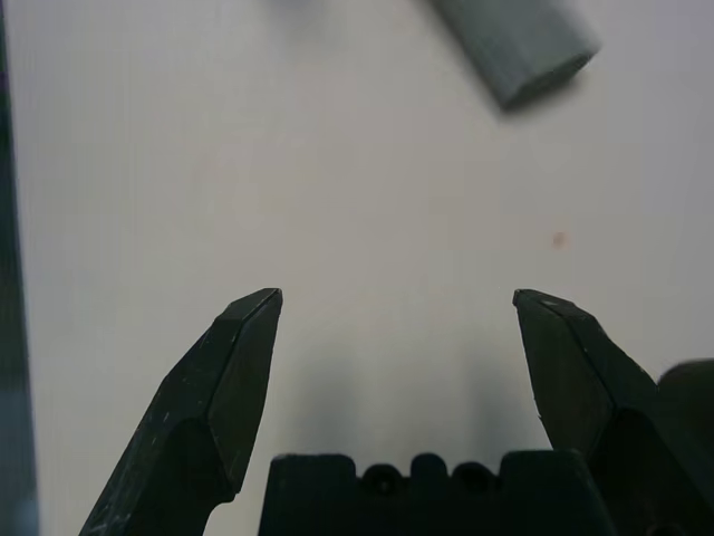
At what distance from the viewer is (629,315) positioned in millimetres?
220

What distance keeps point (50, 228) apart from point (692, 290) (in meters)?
0.312

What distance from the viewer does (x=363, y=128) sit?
8.72 inches

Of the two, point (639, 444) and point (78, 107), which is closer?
point (639, 444)

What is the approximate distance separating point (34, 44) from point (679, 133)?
13.55 inches

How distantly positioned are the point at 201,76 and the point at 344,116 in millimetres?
72

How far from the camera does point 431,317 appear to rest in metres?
0.204

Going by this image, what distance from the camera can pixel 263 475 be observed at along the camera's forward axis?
176mm

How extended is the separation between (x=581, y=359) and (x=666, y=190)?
0.689 feet

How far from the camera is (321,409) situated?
18.6 centimetres

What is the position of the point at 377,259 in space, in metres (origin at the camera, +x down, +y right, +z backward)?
(-0.003, 0.012, -0.206)

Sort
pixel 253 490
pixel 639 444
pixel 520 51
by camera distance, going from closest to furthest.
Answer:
1. pixel 639 444
2. pixel 253 490
3. pixel 520 51

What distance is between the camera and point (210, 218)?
0.648ft

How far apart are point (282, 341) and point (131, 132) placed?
119 millimetres

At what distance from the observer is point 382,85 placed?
0.229 metres

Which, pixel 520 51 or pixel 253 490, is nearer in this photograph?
pixel 253 490

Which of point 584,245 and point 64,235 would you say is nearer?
point 64,235

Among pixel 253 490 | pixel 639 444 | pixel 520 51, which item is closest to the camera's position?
pixel 639 444

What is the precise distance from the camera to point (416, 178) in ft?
0.721

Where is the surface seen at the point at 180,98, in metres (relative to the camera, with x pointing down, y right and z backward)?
(-0.080, -0.082, -0.209)

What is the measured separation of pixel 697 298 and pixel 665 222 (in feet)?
0.142

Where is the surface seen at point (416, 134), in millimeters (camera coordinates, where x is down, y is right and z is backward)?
(-68, 33, -226)

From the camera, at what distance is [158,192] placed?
196 mm
